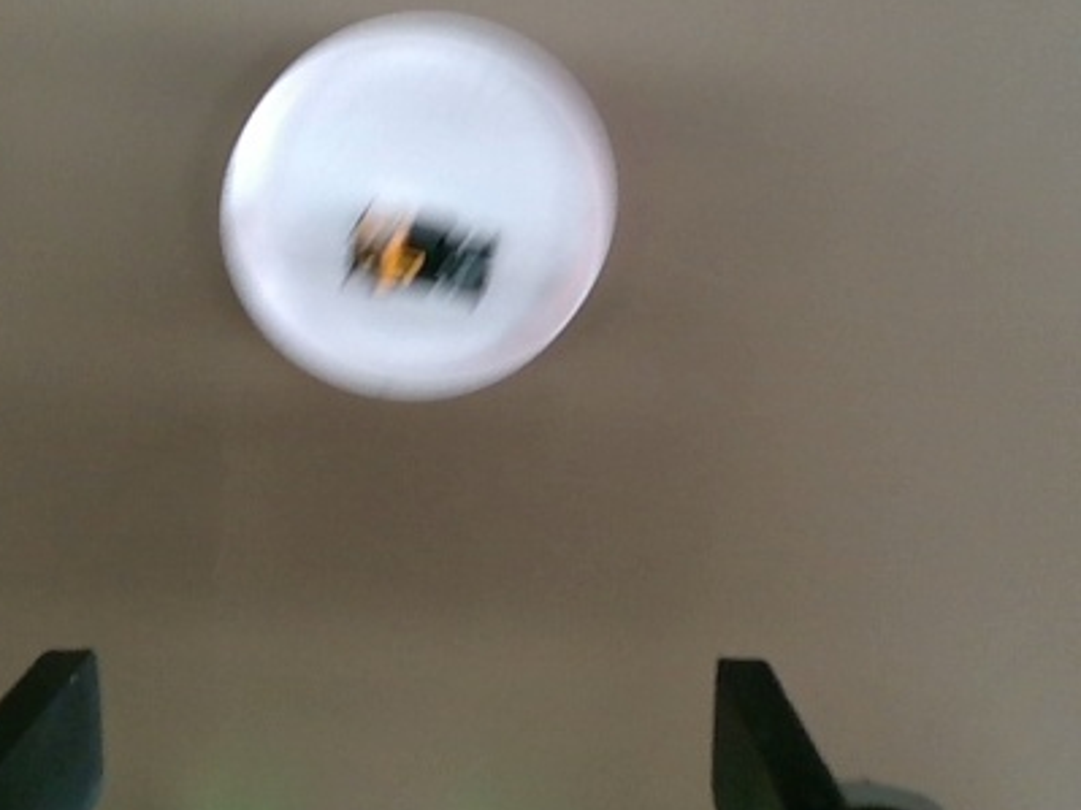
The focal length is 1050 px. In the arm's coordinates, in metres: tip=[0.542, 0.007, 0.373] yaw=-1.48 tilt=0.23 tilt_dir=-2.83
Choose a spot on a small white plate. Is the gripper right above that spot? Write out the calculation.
Small white plate: pixel (434, 123)
Spot straight below the gripper: (415, 167)
Offset right in the picture: about 0.010 m
Offset up in the picture: about 0.021 m
Picture right, in the arm's axes = (cos(yaw), sin(yaw)) = (cos(-1.48), sin(-1.48)) = (0.091, -0.996)
Picture up, in the arm's axes = (-sin(yaw), cos(yaw)) = (0.996, 0.091)
Move = offset right * picture right + offset up * picture up = 0.010 * (0.091, -0.996) + 0.021 * (0.996, 0.091) = (0.022, -0.008) m
New position = tip + move = (0.542, 0.007) + (0.022, -0.008) = (0.564, -0.001) m
Distance to move = sqrt(0.022^2 + (-0.008)^2) = 0.023 m
Lined up (within 0.02 m)? 0.023 >= 0.02, so no
